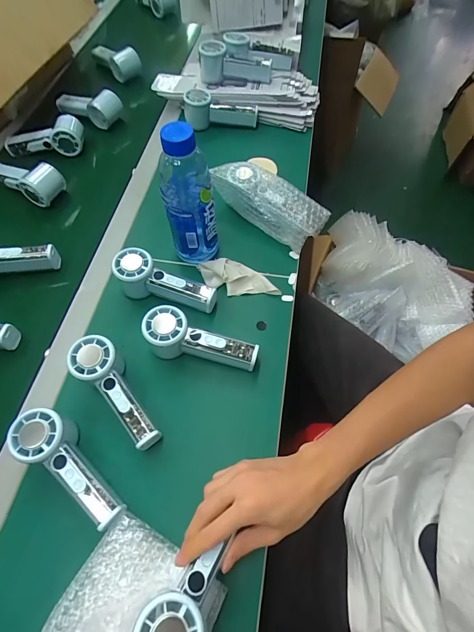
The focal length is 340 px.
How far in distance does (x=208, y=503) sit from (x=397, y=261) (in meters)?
0.758

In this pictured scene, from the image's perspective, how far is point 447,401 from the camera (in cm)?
36.5

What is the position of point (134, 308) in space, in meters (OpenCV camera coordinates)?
(-0.162, -0.012, 0.533)

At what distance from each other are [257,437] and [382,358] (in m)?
0.272

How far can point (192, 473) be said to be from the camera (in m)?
0.425

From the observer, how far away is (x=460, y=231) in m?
1.543

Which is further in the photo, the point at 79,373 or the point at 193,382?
the point at 193,382

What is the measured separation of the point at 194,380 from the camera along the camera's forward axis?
0.461 meters

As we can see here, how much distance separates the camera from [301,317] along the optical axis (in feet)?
2.164

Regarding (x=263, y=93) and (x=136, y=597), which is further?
(x=263, y=93)

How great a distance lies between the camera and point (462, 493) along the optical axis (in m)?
0.300

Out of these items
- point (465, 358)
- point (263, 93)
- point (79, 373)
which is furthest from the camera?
point (263, 93)

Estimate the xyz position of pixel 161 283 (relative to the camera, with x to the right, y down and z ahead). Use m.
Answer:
(-0.109, -0.046, 0.490)

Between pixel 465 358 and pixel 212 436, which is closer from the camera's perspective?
pixel 465 358

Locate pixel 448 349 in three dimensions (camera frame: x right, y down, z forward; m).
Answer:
(0.230, 0.037, 0.368)

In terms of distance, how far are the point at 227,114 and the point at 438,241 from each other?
1.322 meters

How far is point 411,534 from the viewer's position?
0.373 metres

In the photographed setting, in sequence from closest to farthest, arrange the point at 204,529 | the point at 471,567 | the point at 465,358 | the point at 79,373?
the point at 471,567 < the point at 204,529 < the point at 465,358 < the point at 79,373

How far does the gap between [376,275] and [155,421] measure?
667 mm

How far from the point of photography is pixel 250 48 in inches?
27.79

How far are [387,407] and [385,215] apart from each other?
1489mm

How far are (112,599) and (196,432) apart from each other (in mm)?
183

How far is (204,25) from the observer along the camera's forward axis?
0.791m
